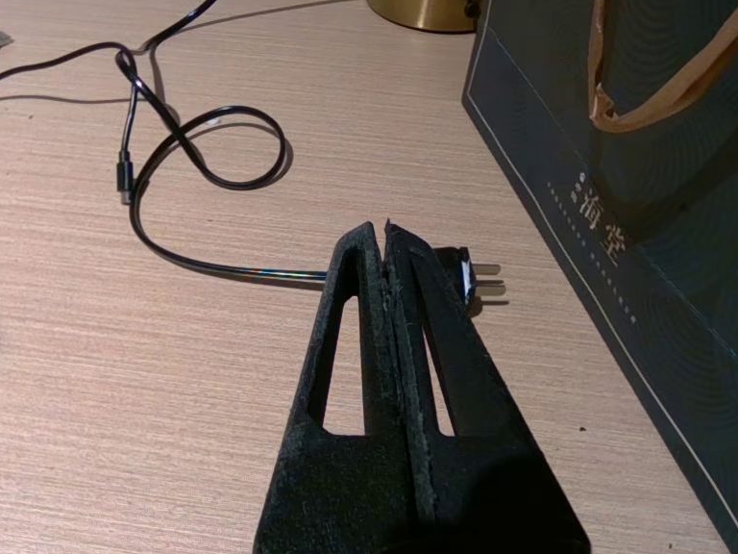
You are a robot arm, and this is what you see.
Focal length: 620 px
Is point 293,29 nearer to the point the photo was taken from than point 725,123? -> nope
How far apart are point 114,241 and point 45,496 in real space, point to point? Roughly is fine. -> 14 cm
Is point 727,437 in front of point 294,216, as seen from the camera? -> yep
What's the depth to point 114,241? Roughly is fine. -> 31 cm
How far is point 45,496 from where the picture was taken? Roughly is fine. -> 22 cm
